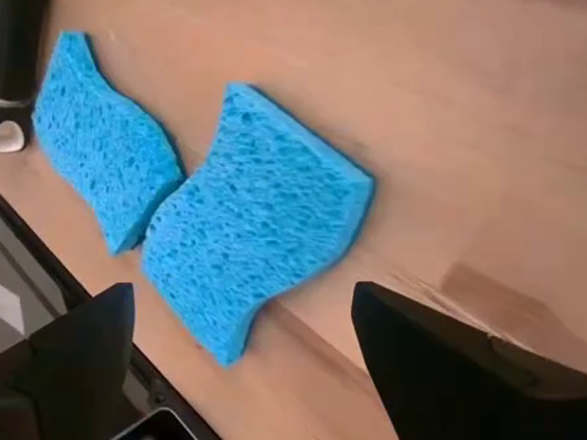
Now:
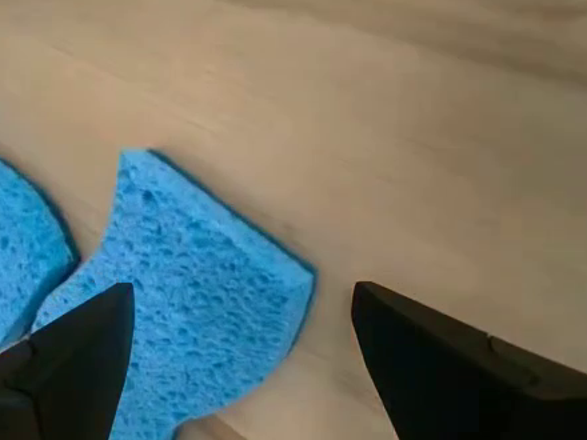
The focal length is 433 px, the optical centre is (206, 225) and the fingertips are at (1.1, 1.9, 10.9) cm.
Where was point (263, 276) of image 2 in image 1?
[330, 174]
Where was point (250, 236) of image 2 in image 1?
[323, 148]
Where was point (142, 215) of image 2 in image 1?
[240, 132]
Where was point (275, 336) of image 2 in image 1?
[337, 223]
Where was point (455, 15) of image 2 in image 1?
out of view
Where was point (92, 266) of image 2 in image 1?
[198, 175]
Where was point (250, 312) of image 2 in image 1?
[318, 204]
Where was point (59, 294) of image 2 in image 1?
[170, 201]
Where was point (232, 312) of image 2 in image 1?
[305, 205]
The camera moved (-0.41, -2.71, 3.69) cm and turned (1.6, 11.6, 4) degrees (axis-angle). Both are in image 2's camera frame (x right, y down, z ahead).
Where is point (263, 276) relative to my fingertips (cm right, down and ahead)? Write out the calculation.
In image 1: (330, 174)
Lens distortion: small
With the camera's turn undone = (330, 174) rotated by (-1.6, -11.6, -4) degrees = (236, 183)
Disparity in y = 183 - 276 = -93 px
Pixels from centre = 183 - 225 = -42 px
Depth = (focal length * move down - pixels from centre * move ahead) / disparity = (433 * (-2.71) - (-42) * 3.69) / (-93) = (-1173.43 - (-154.98)) / (-93) = -1018.45 / (-93) = 11.0 cm
Right of the camera = (x - centre x) * depth / focal length = (263 - 206) * 11.0 / 433 = 1.4 cm
Down from the camera = (y - centre y) * depth / focal length = (276 - 225) * 11.0 / 433 = 1.3 cm
From the fingertips = (right, down, depth) - fingertips = (1.4, 1.3, 11.0) - (1.1, 1.9, 10.9) = (0.3, -0.6, 0.1) cm
Would closing now pinch that exact spot? yes
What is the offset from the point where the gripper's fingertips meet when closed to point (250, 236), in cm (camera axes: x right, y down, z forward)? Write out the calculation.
In image 1: (323, 148)
Lens distortion: small
With the camera's turn undone = (323, 148) rotated by (-1.6, -11.6, -4) degrees = (227, 158)
Disparity in y = 158 - 236 = -78 px
Pixels from centre = 158 - 225 = -67 px
Depth = (focal length * move down - pixels from centre * move ahead) / disparity = (433 * (-2.71) - (-67) * 3.69) / (-78) = (-1173.43 - (-247.23)) / (-78) = -926.2 / (-78) = 11.9 cm
Right of the camera = (x - centre x) * depth / focal length = (250 - 206) * 11.9 / 433 = 1.2 cm
Down from the camera = (y - centre y) * depth / focal length = (236 - 225) * 11.9 / 433 = 0.3 cm
From the fingertips = (right, down, depth) - fingertips = (1.2, 0.3, 11.9) - (1.1, 1.9, 10.9) = (0.1, -1.6, 1.0) cm
Would closing now pinch that exact spot? maybe
